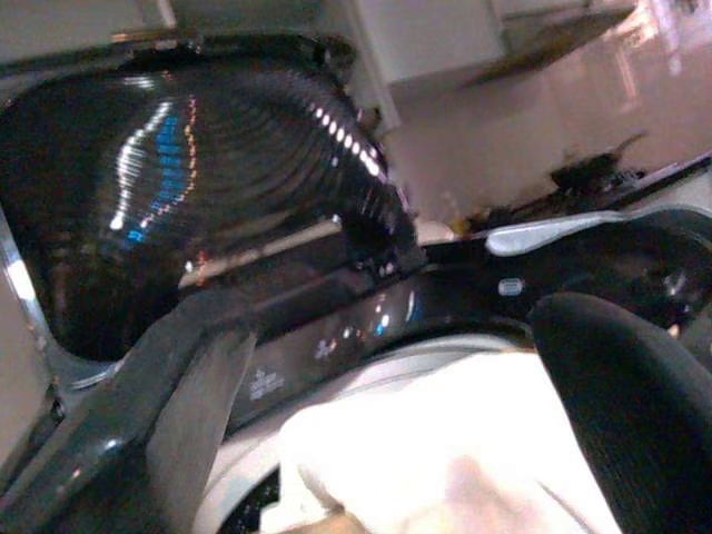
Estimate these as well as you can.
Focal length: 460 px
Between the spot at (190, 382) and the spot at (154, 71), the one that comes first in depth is the spot at (190, 382).
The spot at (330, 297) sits 63.7 centimeters from the camera.
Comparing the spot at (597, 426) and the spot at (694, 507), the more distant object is the spot at (597, 426).
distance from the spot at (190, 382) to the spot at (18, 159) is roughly 56.8 centimeters
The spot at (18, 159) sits 48.9 centimeters from the camera.
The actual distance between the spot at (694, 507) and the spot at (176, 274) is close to 51.3 centimeters.
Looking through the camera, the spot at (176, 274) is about 50.5 centimeters away.
